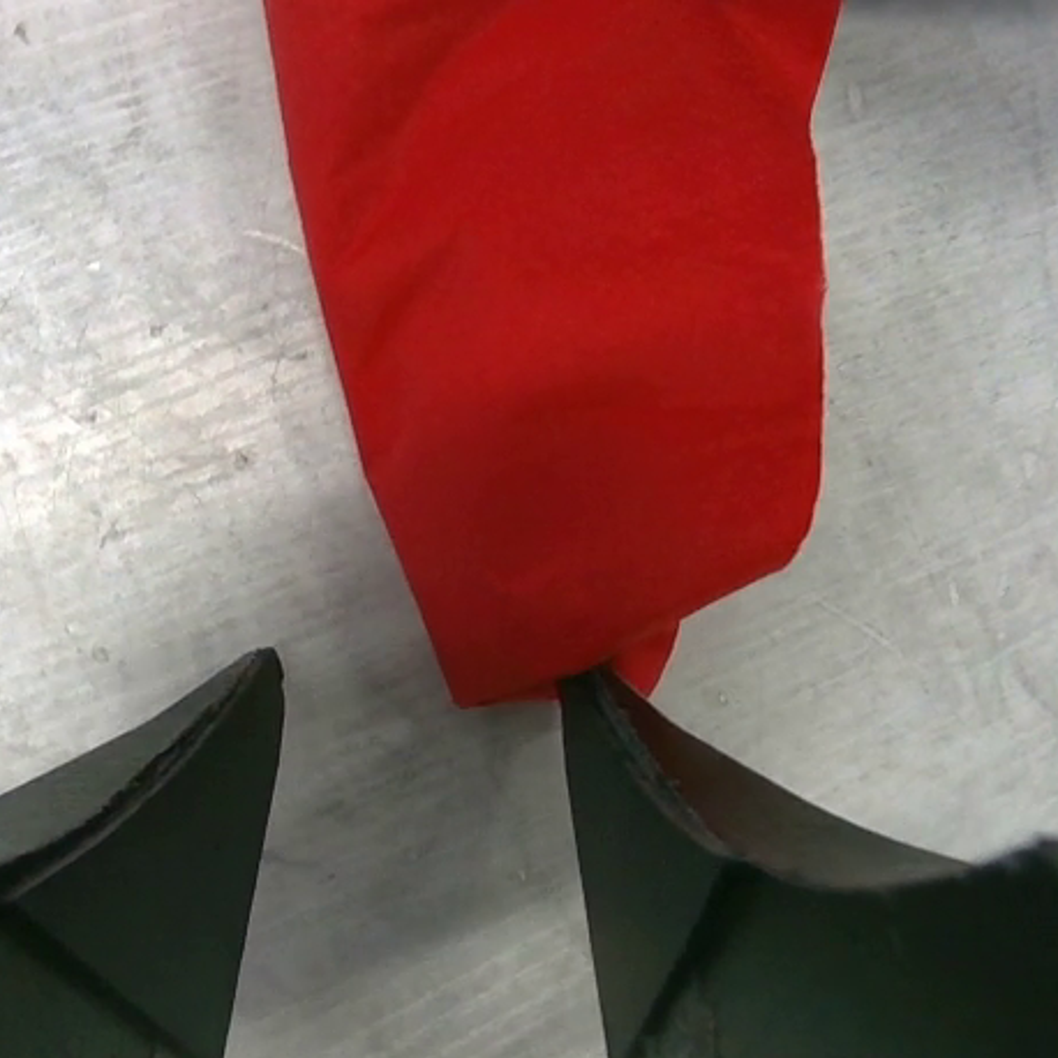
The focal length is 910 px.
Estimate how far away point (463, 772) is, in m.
0.16
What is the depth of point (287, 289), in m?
0.15
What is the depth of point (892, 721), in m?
0.18
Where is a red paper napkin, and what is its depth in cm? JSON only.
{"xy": [560, 197], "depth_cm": 12.7}
